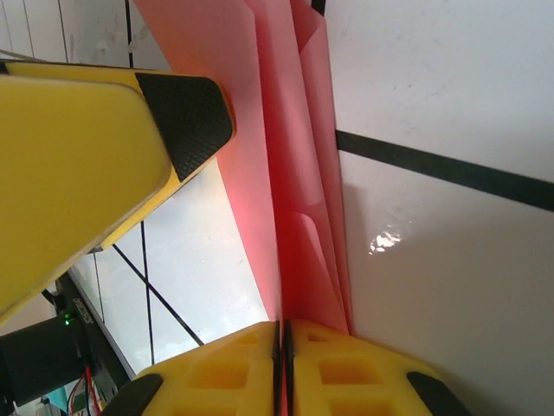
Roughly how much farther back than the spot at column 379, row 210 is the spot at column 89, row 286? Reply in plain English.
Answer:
I'd say 9 inches.
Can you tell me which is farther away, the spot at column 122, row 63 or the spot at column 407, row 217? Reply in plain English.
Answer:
The spot at column 122, row 63, it's more distant.
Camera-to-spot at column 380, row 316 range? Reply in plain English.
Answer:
Maybe 3 inches.
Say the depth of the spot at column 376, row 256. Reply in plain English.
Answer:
Approximately 3 inches.
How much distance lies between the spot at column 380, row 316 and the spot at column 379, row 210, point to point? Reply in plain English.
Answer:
About 1 inch, straight-line.
